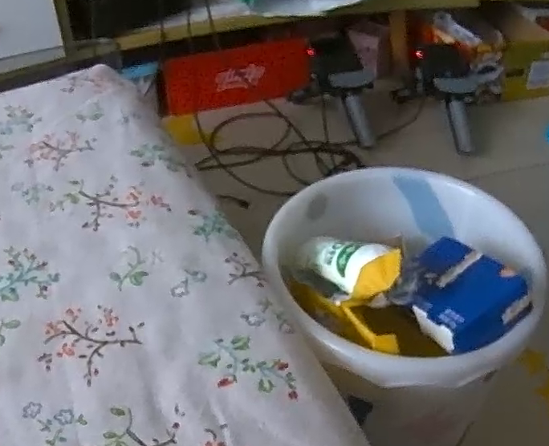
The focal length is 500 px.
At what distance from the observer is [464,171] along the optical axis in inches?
39.14

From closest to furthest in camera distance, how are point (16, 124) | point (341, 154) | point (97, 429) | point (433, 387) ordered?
point (97, 429) → point (433, 387) → point (16, 124) → point (341, 154)

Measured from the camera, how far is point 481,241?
0.41 m

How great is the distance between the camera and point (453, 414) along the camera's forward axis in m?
0.34

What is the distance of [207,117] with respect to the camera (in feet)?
3.47

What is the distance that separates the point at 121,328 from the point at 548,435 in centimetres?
53.5

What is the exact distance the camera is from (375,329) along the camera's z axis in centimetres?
32.5

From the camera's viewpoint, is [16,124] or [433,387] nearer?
[433,387]

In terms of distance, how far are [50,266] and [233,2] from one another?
0.76 meters

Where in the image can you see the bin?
[406,207]

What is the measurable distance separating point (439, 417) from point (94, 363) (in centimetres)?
21.7

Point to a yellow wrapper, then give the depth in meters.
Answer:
(366, 271), 0.342 meters

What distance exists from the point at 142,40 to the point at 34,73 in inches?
7.62

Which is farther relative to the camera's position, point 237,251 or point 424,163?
point 424,163

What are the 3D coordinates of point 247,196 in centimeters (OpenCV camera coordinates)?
(-4.2, -4.3, 89.4)

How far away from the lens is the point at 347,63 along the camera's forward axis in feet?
3.38

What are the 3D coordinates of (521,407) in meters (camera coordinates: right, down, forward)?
(0.310, 0.209, 0.610)

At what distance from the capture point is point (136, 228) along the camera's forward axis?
0.38m

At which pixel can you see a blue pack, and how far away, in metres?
[470, 291], 0.323 metres

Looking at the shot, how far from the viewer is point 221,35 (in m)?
1.01

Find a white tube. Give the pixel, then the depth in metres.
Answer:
[326, 255], 0.380 metres
